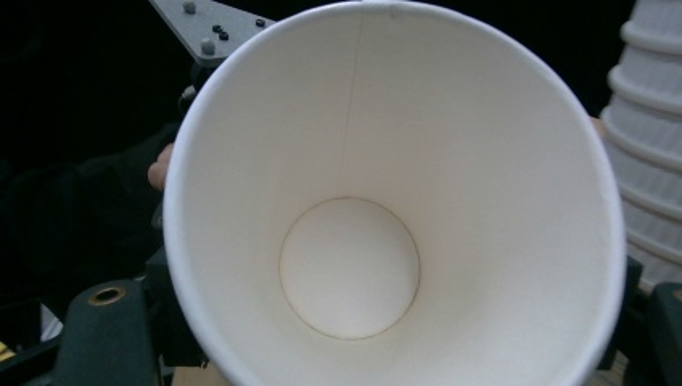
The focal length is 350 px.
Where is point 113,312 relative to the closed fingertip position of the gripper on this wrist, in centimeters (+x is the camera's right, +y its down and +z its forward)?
(-4.6, 1.3, -5.6)

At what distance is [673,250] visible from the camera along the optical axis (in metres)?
0.105

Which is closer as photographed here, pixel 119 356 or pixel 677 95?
pixel 119 356

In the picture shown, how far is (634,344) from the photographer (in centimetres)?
6.3

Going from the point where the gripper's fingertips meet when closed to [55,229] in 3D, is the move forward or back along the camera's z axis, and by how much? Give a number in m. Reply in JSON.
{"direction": "forward", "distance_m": 0.193}

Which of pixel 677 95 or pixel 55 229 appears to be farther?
pixel 55 229

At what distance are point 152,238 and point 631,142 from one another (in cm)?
33.2

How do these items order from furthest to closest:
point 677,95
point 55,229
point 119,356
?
point 55,229
point 677,95
point 119,356

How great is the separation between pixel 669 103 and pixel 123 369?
141 mm

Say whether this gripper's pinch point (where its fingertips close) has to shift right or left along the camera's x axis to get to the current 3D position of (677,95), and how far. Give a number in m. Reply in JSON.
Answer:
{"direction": "right", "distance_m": 0.084}

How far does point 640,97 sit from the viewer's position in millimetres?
107

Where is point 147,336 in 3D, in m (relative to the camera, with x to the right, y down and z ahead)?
(-0.030, 0.023, 0.054)

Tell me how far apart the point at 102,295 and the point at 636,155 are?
149mm

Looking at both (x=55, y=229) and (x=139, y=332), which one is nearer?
(x=139, y=332)

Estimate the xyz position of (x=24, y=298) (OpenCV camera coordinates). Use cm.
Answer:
(-32.5, 10.9, 35.8)

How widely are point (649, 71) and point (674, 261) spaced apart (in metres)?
0.058

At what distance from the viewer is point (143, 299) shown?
6.0cm

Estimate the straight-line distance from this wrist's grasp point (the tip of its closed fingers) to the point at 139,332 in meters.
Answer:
0.072

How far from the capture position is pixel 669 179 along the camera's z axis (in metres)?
0.101

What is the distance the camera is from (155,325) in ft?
0.200

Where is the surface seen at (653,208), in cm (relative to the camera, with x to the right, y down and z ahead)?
(9.5, 0.5, 10.6)

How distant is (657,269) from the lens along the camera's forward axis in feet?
0.365

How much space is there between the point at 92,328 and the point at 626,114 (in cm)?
15.4

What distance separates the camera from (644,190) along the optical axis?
109 mm

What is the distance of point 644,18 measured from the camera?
10.8cm

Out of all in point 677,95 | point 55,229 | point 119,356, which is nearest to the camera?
point 119,356
